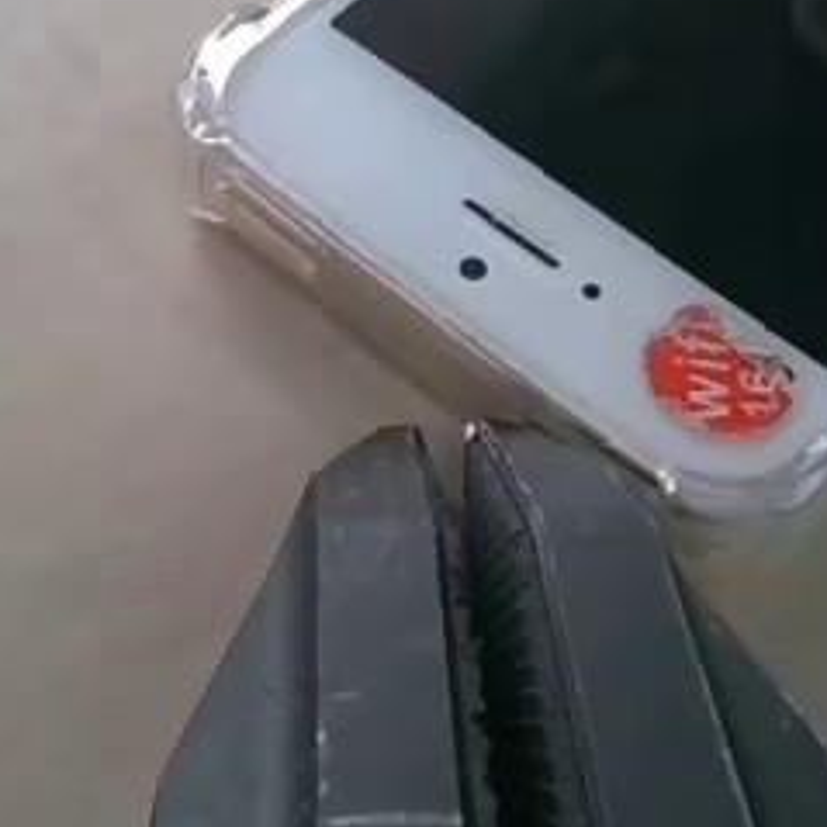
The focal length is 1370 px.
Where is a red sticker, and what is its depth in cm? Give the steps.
Position in the image: (724, 389)
Edges: (656, 338), (772, 425)
Apparent size = sqrt((772 - 656)^2 + (425 - 338)^2) = 145 px
Physical size ≈ 1.0 cm
Distance = focal length * physical size / apparent size = 1370 * 1.0 / 145 = 9.4 cm
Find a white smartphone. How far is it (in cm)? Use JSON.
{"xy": [548, 67], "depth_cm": 11.3}
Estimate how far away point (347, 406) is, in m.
0.108
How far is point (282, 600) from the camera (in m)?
0.082
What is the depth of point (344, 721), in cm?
6.5
